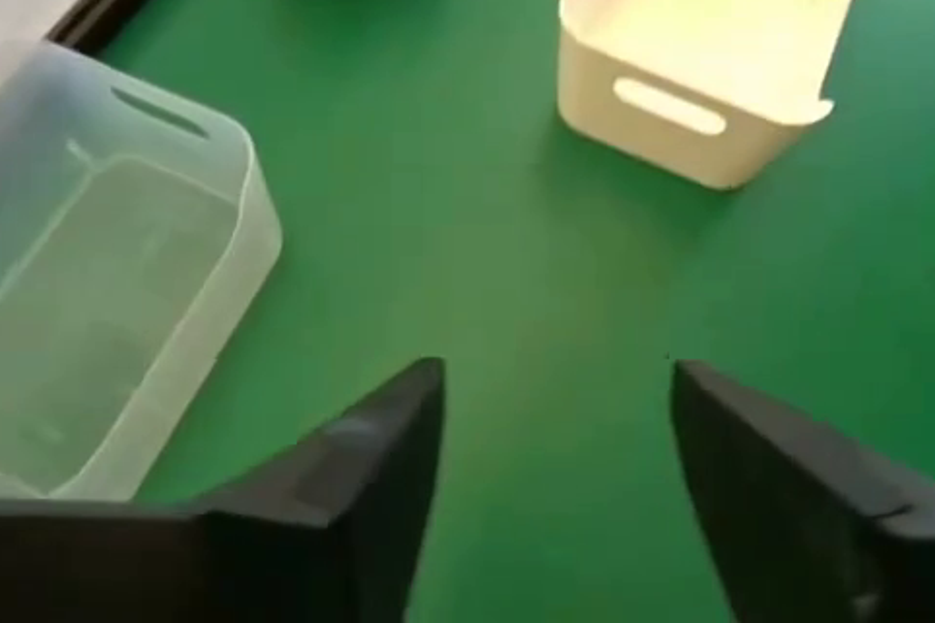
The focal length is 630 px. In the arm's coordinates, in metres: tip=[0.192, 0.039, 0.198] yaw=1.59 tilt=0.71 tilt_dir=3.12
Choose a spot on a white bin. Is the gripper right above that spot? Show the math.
White bin: at (705, 4)
Spot straight below the gripper: (494, 470)
Error right in the picture ~ 0.133 m
Error up in the picture ~ 0.282 m
Picture right, in the arm's axes = (cos(yaw), sin(yaw)) = (cos(1.59), sin(1.59)) = (-0.019, 1.000)
Picture up, in the arm's axes = (-sin(yaw), cos(yaw)) = (-1.000, -0.019)
Move = error right * picture right + error up * picture up = 0.133 * (-0.019, 1.000) + 0.282 * (-1.000, -0.019) = (-0.285, 0.128) m
Target = tip + move = (0.192, 0.039) + (-0.285, 0.128) = (-0.093, 0.167) m
Distance to move = sqrt((-0.285)**2 + 0.128**2) = 0.312 m
Lined up (within 0.02 m)? 0.312 >= 0.02, so no
